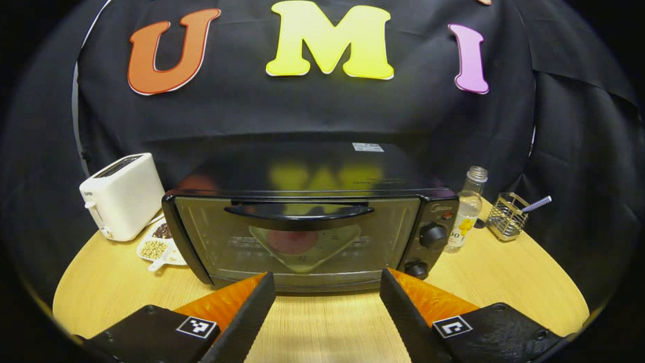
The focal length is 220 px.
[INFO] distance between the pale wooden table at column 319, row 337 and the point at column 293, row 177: 0.222m
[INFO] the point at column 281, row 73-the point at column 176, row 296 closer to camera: The point at column 176, row 296
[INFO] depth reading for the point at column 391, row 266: 0.240m
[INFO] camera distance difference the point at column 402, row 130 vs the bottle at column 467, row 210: 0.256m
